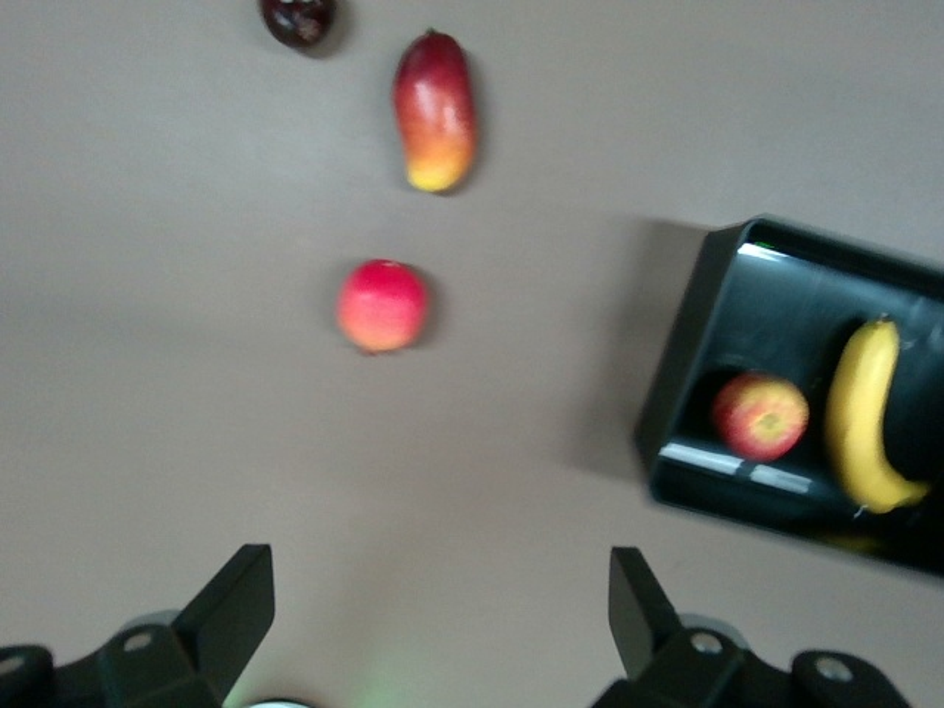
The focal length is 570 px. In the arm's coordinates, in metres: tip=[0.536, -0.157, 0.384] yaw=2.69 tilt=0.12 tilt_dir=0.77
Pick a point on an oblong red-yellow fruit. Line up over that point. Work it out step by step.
Oblong red-yellow fruit: pixel (434, 106)
Where the gripper would land: (482, 344)
Offset right in the picture ≈ -0.032 m
Offset up in the picture ≈ 0.200 m
Picture right, in the arm's axes = (cos(yaw), sin(yaw)) = (cos(2.69), sin(2.69)) = (-0.900, 0.436)
Picture up, in the arm's axes = (-sin(yaw), cos(yaw)) = (-0.436, -0.900)
Move = offset right × picture right + offset up × picture up = -0.032 × (-0.900, 0.436) + 0.200 × (-0.436, -0.900) = (-0.058, -0.194) m
Target = tip + move = (0.536, -0.157) + (-0.058, -0.194) = (0.478, -0.351) m
Length of the move = √((-0.058)² + (-0.194)²) = 0.202 m
Lined up before moving (within 0.02 m)? 0.202 ≥ 0.02, so no
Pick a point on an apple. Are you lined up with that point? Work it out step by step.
Apple: pixel (758, 409)
Where the gripper would land: (482, 344)
Offset right in the picture ≈ 0.236 m
Offset up in the picture ≈ -0.048 m
Picture right, in the arm's axes = (cos(yaw), sin(yaw)) = (cos(2.69), sin(2.69)) = (-0.900, 0.436)
Picture up, in the arm's axes = (-sin(yaw), cos(yaw)) = (-0.436, -0.900)
Move = offset right × picture right + offset up × picture up = 0.236 × (-0.900, 0.436) + (-0.048) × (-0.436, -0.900) = (-0.191, 0.146) m
Target = tip + move = (0.536, -0.157) + (-0.191, 0.146) = (0.345, -0.011) m
Length of the move = √((-0.191)² + 0.146²) = 0.240 m
Lined up (within 0.02 m)? 0.240 ≥ 0.02, so no
